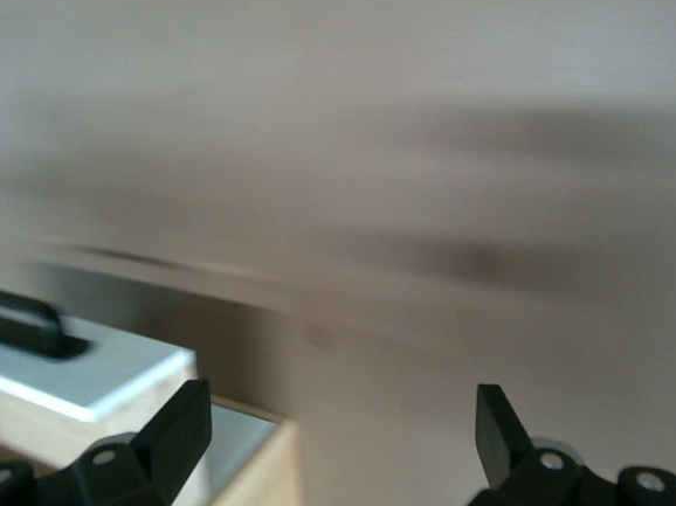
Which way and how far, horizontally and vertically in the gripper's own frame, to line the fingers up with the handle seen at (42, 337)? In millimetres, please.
227 millimetres left and 37 millimetres down
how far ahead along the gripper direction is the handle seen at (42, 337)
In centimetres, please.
16 centimetres
